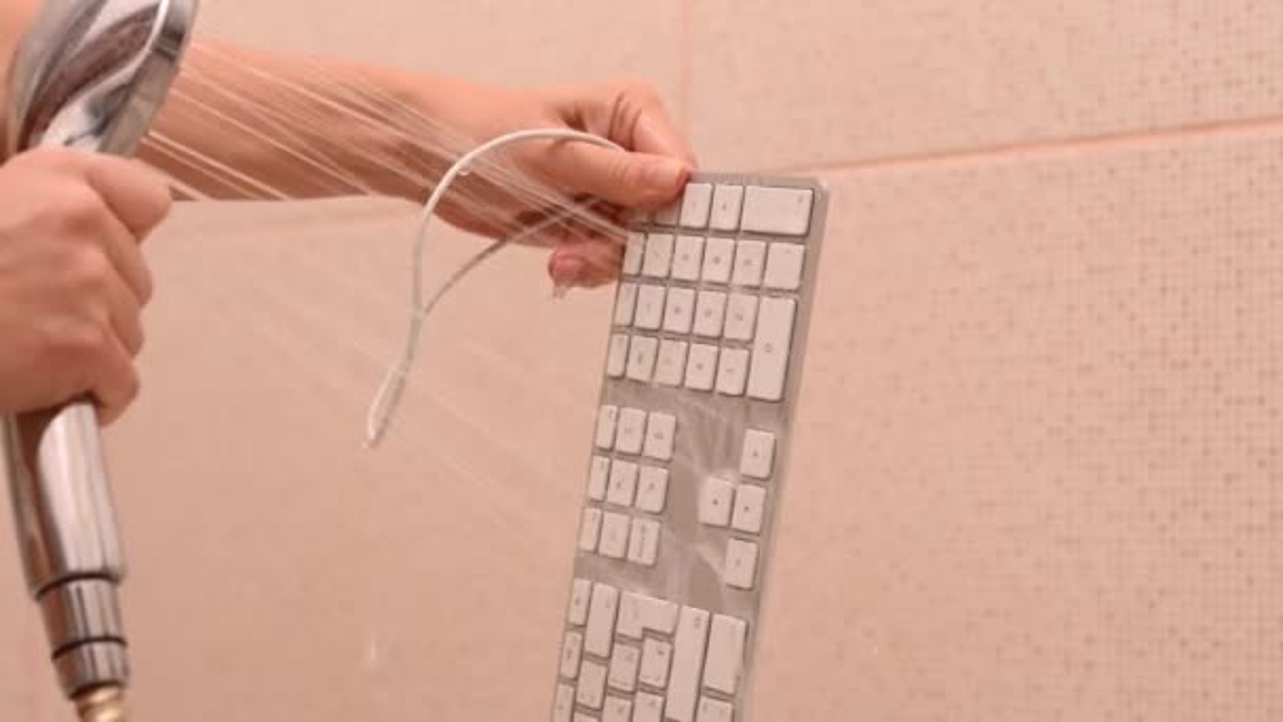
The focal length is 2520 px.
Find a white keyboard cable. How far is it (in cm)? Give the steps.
Location: (416, 302)
Edges: (366, 442), (539, 134)
Apparent size = √((539 − 366)² + (442 − 134)²) = 353 px
Real size ≈ 13.6 cm
Distance from the camera = focal length × real size ÷ apparent size = 2520 × 13.6 ÷ 353 = 97.1 cm
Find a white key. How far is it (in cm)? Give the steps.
Location: (773, 349)
Edges: (764, 400), (779, 298)
Apparent size = √((779 − 764)² + (400 − 298)²) = 103 px
Real size ≈ 3.4 cm
Distance from the camera = focal length × real size ÷ apparent size = 2520 × 3.4 ÷ 103 = 83.2 cm
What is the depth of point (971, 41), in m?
0.963
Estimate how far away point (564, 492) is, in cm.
91.8
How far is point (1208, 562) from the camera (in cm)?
89.9
